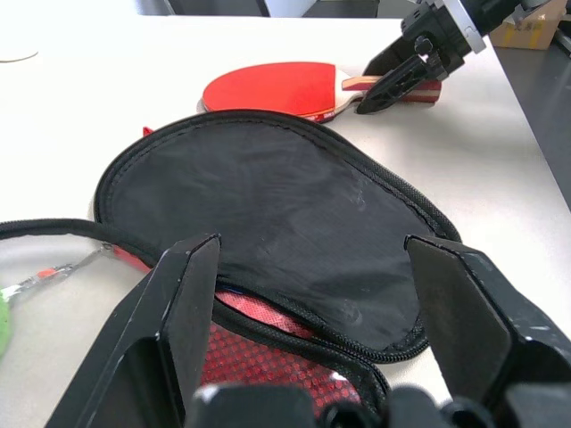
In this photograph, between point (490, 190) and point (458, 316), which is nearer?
point (458, 316)

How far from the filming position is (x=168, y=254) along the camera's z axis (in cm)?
7.8

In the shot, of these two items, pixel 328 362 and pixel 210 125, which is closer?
pixel 328 362

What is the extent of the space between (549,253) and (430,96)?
0.671 ft

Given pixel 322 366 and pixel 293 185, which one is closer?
pixel 322 366

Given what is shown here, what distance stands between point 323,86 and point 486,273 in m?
0.351

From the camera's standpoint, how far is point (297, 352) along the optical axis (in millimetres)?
158

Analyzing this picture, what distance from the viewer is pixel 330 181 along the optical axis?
263 millimetres

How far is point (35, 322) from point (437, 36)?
367 millimetres

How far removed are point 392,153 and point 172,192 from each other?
185mm

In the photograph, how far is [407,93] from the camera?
335mm

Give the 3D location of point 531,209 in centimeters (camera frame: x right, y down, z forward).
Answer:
(17.6, -0.4, 24.9)

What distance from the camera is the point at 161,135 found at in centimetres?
30.8

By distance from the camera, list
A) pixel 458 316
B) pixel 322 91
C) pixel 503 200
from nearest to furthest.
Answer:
pixel 458 316
pixel 503 200
pixel 322 91

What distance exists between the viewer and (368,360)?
156 millimetres

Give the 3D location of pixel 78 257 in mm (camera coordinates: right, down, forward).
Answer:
(-135, 27, 227)

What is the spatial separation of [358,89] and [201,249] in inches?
12.85

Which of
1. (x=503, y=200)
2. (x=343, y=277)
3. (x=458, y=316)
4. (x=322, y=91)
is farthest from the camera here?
(x=322, y=91)

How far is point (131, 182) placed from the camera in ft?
0.875

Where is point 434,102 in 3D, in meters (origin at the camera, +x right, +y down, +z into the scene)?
(0.159, -0.120, 0.371)

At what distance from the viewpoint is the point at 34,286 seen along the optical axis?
0.697 feet

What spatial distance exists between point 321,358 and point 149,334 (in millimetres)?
113

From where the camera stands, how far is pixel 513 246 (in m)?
0.224
